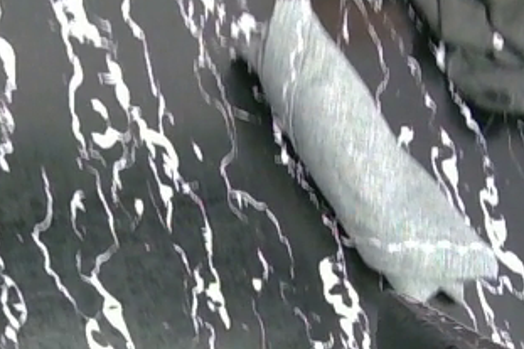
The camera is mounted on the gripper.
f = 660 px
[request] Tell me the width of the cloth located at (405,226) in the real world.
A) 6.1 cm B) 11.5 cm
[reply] A)
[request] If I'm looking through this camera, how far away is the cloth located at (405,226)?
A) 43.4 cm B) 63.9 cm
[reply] A)
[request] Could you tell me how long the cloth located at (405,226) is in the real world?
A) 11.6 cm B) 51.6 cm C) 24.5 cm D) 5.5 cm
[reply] C)
